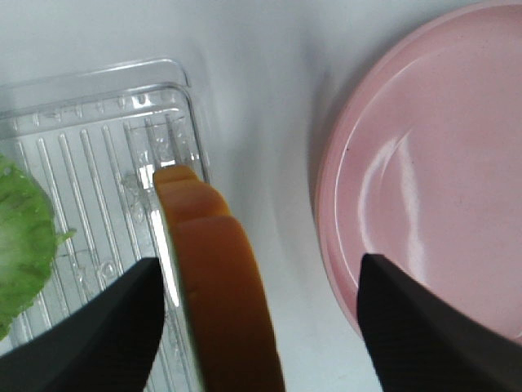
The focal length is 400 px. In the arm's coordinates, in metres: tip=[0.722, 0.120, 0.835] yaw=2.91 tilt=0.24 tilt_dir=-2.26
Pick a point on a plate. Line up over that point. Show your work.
Plate: at (419, 188)
Where the gripper would land: (259, 284)
Gap right in the picture: about 0.104 m
Gap up in the picture: about 0.012 m
Picture right, in the arm's axes = (cos(yaw), sin(yaw)) = (cos(2.91), sin(2.91)) = (-0.973, 0.230)
Picture up, in the arm's axes = (-sin(yaw), cos(yaw)) = (-0.230, -0.973)
Move = gap right * picture right + gap up * picture up = 0.104 * (-0.973, 0.230) + 0.012 * (-0.230, -0.973) = (-0.104, 0.012) m
Target = tip + move = (0.722, 0.120) + (-0.104, 0.012) = (0.618, 0.132) m
Distance to move = sqrt((-0.104)^2 + 0.012^2) = 0.105 m
Lined up before the move (within 0.02 m)? 0.105 >= 0.02, so no
